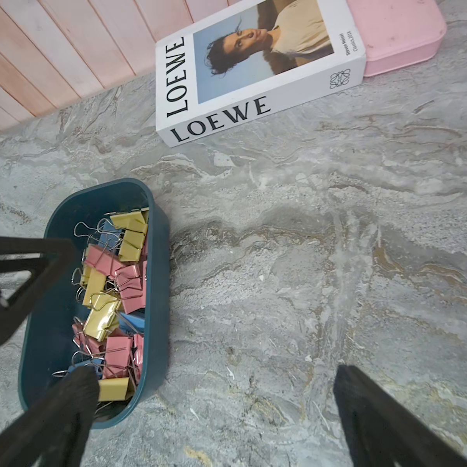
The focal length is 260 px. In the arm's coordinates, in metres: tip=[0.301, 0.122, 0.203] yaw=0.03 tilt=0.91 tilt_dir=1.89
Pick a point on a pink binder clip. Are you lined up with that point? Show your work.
Pink binder clip: at (117, 344)
Spot straight below the gripper: (287, 359)
Offset right in the image ~ -0.183 m
Offset up in the image ~ 0.011 m
Image right, in the arm's axes = (cos(yaw), sin(yaw)) = (cos(0.03), sin(0.03)) = (1.000, 0.030)
Image up, in the arm's axes = (-sin(yaw), cos(yaw)) = (-0.030, 1.000)
Move = offset right * image right + offset up * image up = -0.183 * (1.000, 0.030) + 0.011 * (-0.030, 1.000) = (-0.183, 0.006) m
Target = tip + move = (0.301, 0.122) + (-0.183, 0.006) = (0.118, 0.128) m
Distance to move = sqrt((-0.183)**2 + 0.006**2) = 0.183 m
Lined up (within 0.02 m)? 0.183 >= 0.02, so no
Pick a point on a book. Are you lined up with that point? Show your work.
Book: at (270, 54)
Spot straight below the gripper: (287, 359)
Offset right in the image ~ 0.018 m (as if seen from straight overhead; perspective puts the point's pixel left of the landing spot)
Offset up in the image ~ 0.341 m
Image right, in the arm's axes = (cos(yaw), sin(yaw)) = (cos(0.03), sin(0.03)) = (1.000, 0.030)
Image up, in the arm's axes = (-sin(yaw), cos(yaw)) = (-0.030, 1.000)
Move = offset right * image right + offset up * image up = 0.018 * (1.000, 0.030) + 0.341 * (-0.030, 1.000) = (0.008, 0.342) m
Target = tip + move = (0.301, 0.122) + (0.008, 0.342) = (0.309, 0.464) m
Distance to move = sqrt(0.008**2 + 0.342**2) = 0.342 m
Lined up (within 0.02 m)? 0.342 >= 0.02, so no
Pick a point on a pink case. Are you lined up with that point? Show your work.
Pink case: at (400, 26)
Spot straight below the gripper: (287, 359)
Offset right in the image ~ 0.165 m
Offset up in the image ~ 0.329 m
Image right, in the arm's axes = (cos(yaw), sin(yaw)) = (cos(0.03), sin(0.03)) = (1.000, 0.030)
Image up, in the arm's axes = (-sin(yaw), cos(yaw)) = (-0.030, 1.000)
Move = offset right * image right + offset up * image up = 0.165 * (1.000, 0.030) + 0.329 * (-0.030, 1.000) = (0.155, 0.334) m
Target = tip + move = (0.301, 0.122) + (0.155, 0.334) = (0.456, 0.456) m
Distance to move = sqrt(0.155**2 + 0.334**2) = 0.368 m
Lined up (within 0.02 m)? 0.368 >= 0.02, so no
